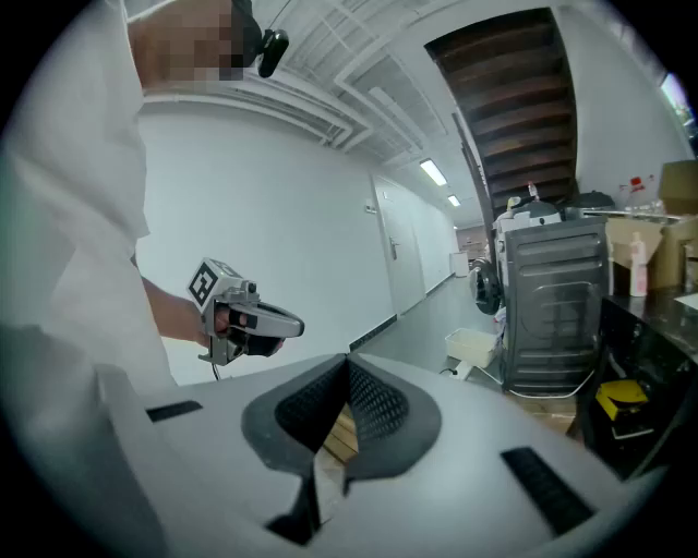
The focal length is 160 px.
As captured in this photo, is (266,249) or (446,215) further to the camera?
(446,215)

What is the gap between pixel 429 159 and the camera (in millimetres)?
2147

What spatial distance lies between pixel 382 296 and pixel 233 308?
1.892 metres

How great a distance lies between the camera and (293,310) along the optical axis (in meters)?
1.215

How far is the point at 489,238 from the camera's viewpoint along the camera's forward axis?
194.6 cm

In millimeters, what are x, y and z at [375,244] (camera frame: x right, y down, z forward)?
(317, -397, 2014)

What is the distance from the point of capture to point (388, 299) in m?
2.088

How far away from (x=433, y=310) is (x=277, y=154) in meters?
2.672

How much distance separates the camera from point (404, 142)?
193.2 cm

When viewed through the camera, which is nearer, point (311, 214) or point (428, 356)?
point (428, 356)

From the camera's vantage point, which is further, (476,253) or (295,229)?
(476,253)

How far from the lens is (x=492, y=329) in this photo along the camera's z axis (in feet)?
4.236

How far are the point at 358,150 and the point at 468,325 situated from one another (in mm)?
2634

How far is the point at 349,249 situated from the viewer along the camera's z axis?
169.4 centimetres

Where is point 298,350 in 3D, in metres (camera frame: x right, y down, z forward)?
(-0.404, 0.576, 1.195)

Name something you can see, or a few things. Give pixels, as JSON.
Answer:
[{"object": "machine", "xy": [556, 305]}, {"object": "basket", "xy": [474, 346]}]

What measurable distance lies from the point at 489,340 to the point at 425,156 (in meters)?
2.904

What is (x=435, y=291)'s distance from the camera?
3284 millimetres
